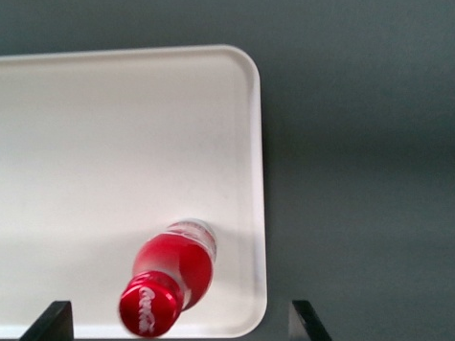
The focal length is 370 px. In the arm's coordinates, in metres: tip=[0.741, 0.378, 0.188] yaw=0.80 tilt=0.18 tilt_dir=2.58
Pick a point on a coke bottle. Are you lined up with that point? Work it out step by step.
Coke bottle: pixel (170, 278)
Going straight down, the gripper lands at: (188, 278)
Gap right in the picture ≈ -0.008 m
Gap up in the picture ≈ 0.003 m
Picture right, in the arm's axes = (cos(yaw), sin(yaw)) = (cos(0.80), sin(0.80)) = (0.697, 0.717)
Picture up, in the arm's axes = (-sin(yaw), cos(yaw)) = (-0.717, 0.697)
Move = gap right * picture right + gap up * picture up = -0.008 * (0.697, 0.717) + 0.003 * (-0.717, 0.697) = (-0.008, -0.004) m
Goal = tip + move = (0.741, 0.378) + (-0.008, -0.004) = (0.733, 0.374) m
Length of the move = sqrt((-0.008)^2 + (-0.004)^2) = 0.009 m
Lined up (within 0.02 m)? 0.009 < 0.02, so yes
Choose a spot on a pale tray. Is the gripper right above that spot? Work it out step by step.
Pale tray: pixel (34, 160)
Going straight down, the gripper lands at: (188, 278)
Gap right in the picture ≈ -0.160 m
Gap up in the picture ≈ 0.086 m
Picture right, in the arm's axes = (cos(yaw), sin(yaw)) = (cos(0.80), sin(0.80)) = (0.697, 0.717)
Picture up, in the arm's axes = (-sin(yaw), cos(yaw)) = (-0.717, 0.697)
Move = gap right * picture right + gap up * picture up = -0.160 * (0.697, 0.717) + 0.086 * (-0.717, 0.697) = (-0.173, -0.055) m
Goal = tip + move = (0.741, 0.378) + (-0.173, -0.055) = (0.568, 0.323) m
Length of the move = sqrt((-0.173)^2 + (-0.055)^2) = 0.182 m
Lined up (within 0.02 m)? 0.182 >= 0.02, so no
